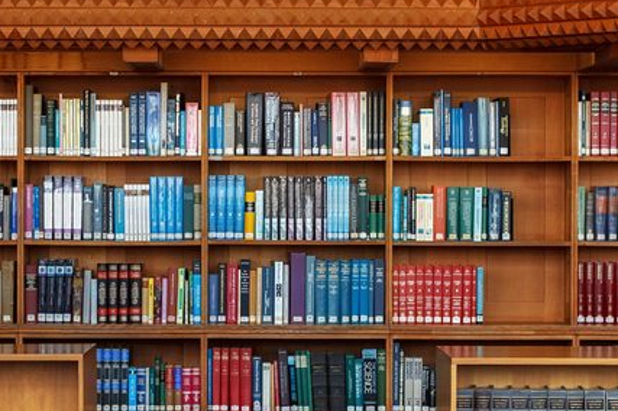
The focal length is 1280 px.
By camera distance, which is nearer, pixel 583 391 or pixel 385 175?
pixel 583 391

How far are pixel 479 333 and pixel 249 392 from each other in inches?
49.5

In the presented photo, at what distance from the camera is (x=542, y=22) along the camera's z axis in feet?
20.0

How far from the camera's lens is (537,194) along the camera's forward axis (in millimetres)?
7202

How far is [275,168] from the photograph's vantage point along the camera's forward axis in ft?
23.5

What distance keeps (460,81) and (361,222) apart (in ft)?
3.29

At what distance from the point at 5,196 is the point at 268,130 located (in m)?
1.46

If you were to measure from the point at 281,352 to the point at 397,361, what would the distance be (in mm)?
613

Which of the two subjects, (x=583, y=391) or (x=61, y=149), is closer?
(x=583, y=391)

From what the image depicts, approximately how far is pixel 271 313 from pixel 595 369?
1.78m

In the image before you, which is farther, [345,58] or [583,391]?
[345,58]

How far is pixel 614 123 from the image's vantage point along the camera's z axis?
699cm

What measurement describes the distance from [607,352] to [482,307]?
48.5 inches

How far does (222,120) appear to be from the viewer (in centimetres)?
684

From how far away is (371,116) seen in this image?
6859 mm

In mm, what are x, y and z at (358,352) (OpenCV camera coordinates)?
(269, 805, 7025)

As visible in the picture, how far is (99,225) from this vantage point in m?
6.83

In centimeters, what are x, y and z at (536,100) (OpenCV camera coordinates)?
(126, -58, 718)

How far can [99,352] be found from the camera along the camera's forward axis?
667cm

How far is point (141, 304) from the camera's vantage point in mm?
6827

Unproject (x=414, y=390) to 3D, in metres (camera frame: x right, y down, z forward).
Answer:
(0.56, 0.98, 6.79)
